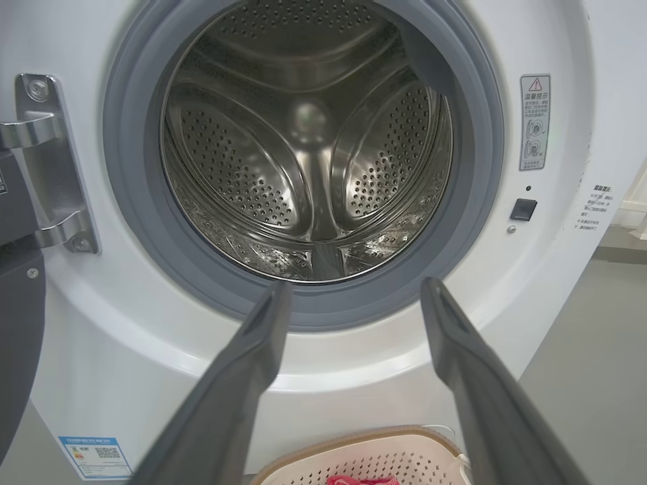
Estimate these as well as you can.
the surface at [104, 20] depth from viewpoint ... 23.7 centimetres
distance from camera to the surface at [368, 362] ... 37.0 centimetres
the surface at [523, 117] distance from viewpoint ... 28.1 centimetres
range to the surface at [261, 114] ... 62.3 centimetres
